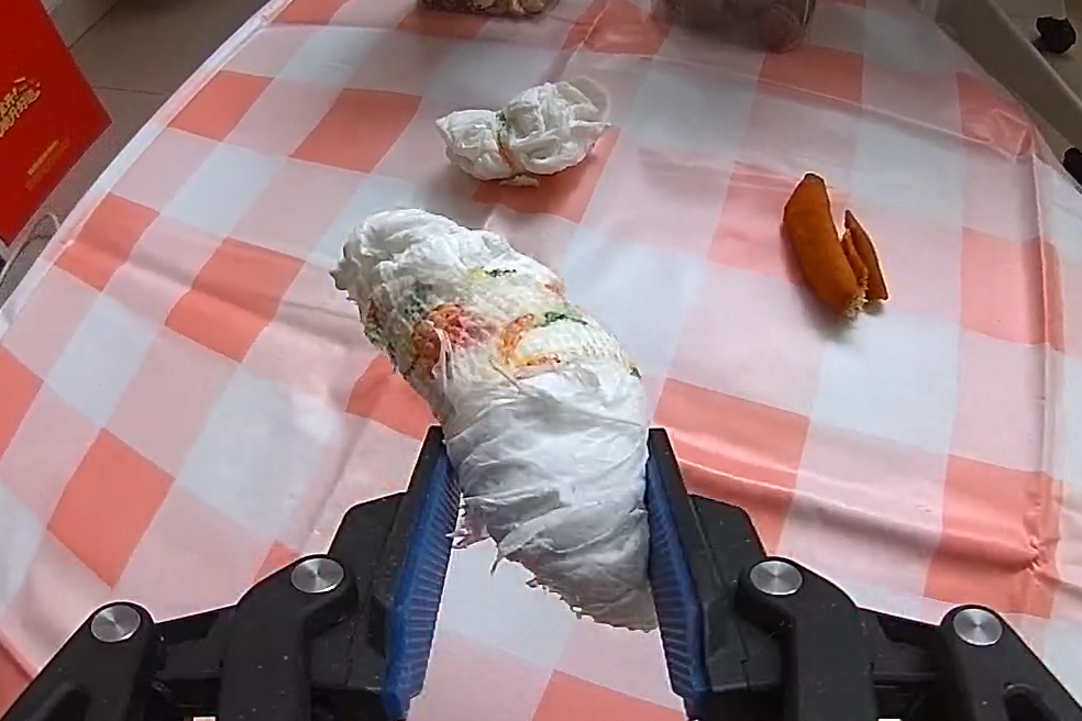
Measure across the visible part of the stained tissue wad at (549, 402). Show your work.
Actual size ≈ 3.4 cm
Endpoints: (450, 453), (630, 361)
Size in pixels = √((630 - 450)² + (453 - 361)²) = 202 px
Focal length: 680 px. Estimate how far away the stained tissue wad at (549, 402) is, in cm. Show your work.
Depth = focal length × actual size / size in pixels = 680 × 3.4 / 202 = 11.4 cm
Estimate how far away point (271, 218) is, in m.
0.316
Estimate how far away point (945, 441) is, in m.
0.217
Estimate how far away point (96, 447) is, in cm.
25.0
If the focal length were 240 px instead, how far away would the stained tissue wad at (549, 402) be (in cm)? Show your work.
Depth = focal length × actual size / size in pixels = 240 × 3.4 / 202 = 4.0 cm
